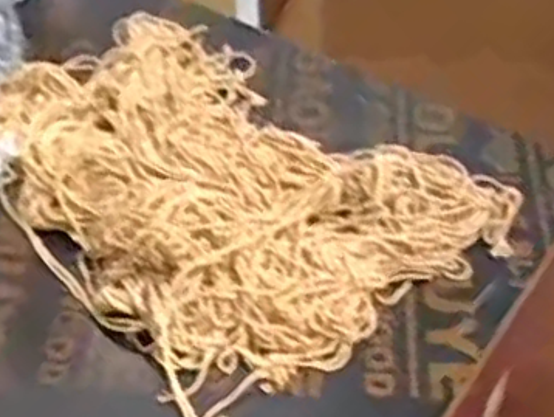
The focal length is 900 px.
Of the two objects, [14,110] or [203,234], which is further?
[14,110]

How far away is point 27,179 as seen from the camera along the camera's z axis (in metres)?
0.545

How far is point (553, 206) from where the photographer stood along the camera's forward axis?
53.8cm

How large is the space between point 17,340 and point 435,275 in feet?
0.745

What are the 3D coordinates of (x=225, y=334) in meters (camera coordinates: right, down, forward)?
(-0.027, 0.065, 0.467)

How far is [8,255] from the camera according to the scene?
1.716 feet

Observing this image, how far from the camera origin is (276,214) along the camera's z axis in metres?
0.523

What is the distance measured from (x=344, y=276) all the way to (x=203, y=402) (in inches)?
3.91

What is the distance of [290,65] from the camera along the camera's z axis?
24.88 inches

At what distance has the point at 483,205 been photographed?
0.529 metres

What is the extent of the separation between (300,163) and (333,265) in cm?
8.3

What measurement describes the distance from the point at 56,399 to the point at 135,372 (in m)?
0.040

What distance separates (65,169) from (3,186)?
4.3 cm

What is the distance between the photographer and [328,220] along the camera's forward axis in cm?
51.9

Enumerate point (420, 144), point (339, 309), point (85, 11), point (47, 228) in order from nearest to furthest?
point (339, 309)
point (47, 228)
point (420, 144)
point (85, 11)

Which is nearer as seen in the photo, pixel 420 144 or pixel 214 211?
pixel 214 211

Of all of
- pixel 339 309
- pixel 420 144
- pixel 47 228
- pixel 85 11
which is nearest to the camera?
pixel 339 309

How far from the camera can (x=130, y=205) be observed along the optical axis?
0.483 metres

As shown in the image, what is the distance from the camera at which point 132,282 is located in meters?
0.476

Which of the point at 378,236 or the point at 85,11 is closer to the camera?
the point at 378,236

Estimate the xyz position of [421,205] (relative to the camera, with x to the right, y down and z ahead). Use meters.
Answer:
(0.083, -0.002, 0.514)

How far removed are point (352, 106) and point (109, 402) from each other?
26.3 centimetres

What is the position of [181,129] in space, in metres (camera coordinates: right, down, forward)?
(-0.057, -0.047, 0.551)
